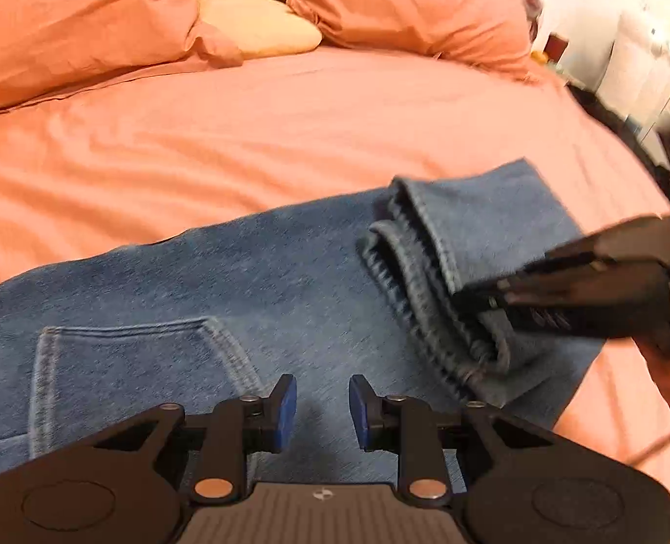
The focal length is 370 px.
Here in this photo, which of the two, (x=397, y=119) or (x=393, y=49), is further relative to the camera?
(x=393, y=49)

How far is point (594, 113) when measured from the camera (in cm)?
76.2

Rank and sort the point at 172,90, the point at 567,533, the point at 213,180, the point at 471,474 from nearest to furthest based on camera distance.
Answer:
the point at 567,533 < the point at 471,474 < the point at 213,180 < the point at 172,90

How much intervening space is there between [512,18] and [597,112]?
1.166 feet

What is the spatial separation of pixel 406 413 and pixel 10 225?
39.1 cm

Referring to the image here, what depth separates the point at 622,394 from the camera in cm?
27.0

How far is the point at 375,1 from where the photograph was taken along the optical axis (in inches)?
22.55

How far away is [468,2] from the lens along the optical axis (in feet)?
2.041

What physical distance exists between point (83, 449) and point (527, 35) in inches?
42.53

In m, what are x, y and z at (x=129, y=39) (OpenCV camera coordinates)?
(-0.306, -0.363, 0.405)

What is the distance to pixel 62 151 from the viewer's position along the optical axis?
32.7 centimetres

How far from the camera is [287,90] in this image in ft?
1.515

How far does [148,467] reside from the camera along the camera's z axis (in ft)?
0.193

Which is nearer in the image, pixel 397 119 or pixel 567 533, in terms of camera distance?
pixel 567 533

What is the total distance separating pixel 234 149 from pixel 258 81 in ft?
0.597

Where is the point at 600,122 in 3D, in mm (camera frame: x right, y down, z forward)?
(749, -434, 761)

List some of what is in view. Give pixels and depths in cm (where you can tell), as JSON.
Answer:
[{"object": "orange-pink bed sheet", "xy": [247, 131], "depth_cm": 38.5}, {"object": "hems", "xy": [422, 282]}, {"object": "pale cushion", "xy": [257, 24], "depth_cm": 52.7}]

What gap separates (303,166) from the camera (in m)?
0.359
